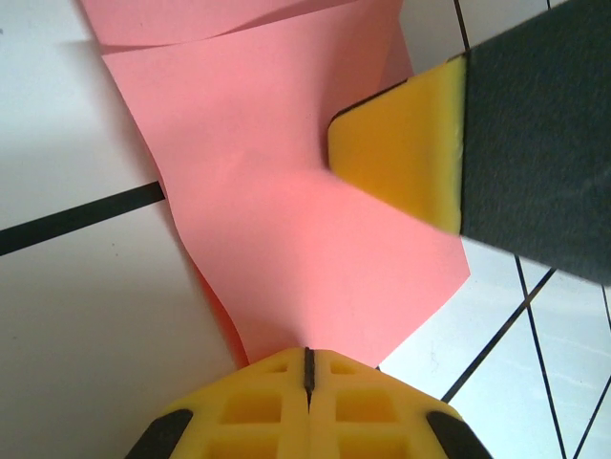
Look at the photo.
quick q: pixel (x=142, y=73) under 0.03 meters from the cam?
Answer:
no
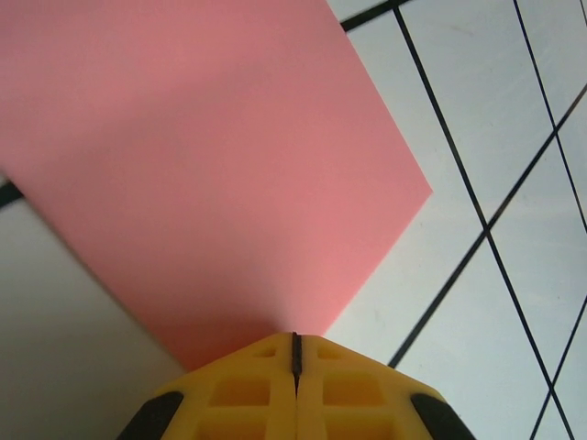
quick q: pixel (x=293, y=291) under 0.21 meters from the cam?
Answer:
yes
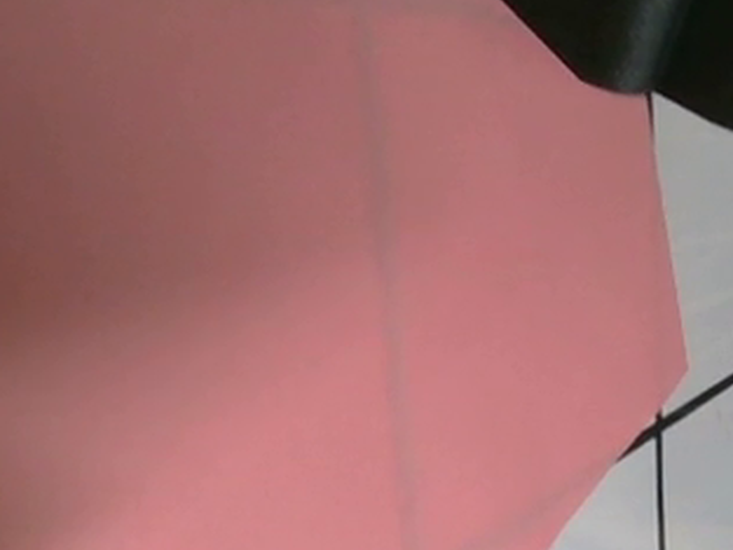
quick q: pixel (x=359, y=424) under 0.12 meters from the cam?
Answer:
no
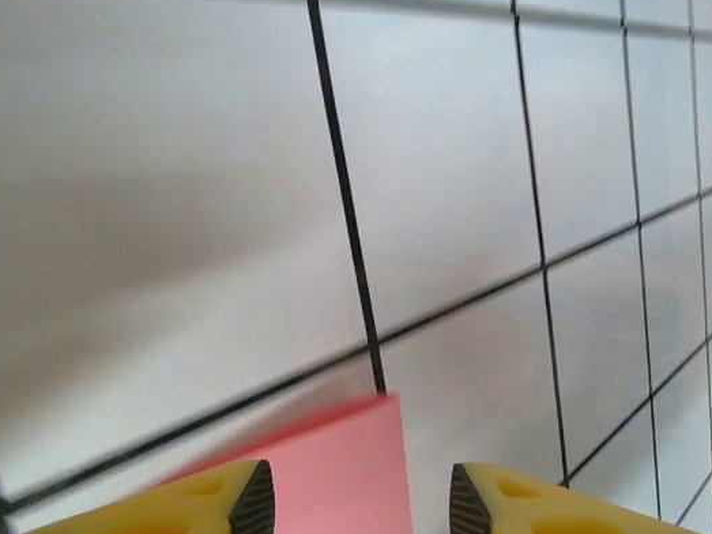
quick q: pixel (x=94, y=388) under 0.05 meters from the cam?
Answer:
no
